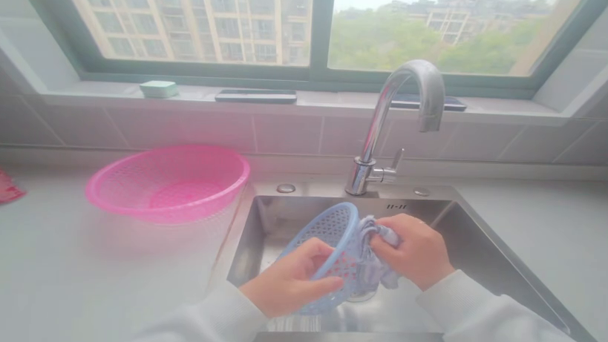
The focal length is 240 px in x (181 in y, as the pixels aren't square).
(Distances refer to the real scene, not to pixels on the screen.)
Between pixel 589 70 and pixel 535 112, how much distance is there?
12.6 centimetres

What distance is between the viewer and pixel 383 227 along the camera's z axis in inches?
11.68

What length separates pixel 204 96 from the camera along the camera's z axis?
1.748ft

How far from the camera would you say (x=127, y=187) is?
0.493 metres

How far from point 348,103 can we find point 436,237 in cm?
39.0

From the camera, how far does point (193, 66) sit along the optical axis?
607mm

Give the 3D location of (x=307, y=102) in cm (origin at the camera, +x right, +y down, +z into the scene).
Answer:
(0.9, -19.6, 52.2)

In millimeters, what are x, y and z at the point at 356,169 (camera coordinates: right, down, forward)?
(109, -2, 486)

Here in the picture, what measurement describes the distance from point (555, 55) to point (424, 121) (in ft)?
1.934

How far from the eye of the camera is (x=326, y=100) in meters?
0.530

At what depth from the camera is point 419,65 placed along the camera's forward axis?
266 mm

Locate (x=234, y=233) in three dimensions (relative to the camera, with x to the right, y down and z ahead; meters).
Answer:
(-0.123, 0.148, 0.415)

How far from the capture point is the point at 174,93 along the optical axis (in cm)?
51.1

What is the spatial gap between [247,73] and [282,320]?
692 millimetres

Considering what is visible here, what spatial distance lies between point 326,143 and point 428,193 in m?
0.282

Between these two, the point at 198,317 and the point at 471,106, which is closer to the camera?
the point at 198,317

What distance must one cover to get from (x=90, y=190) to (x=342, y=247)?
0.423m

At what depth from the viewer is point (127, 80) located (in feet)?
1.935

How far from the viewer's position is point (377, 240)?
29.8 cm
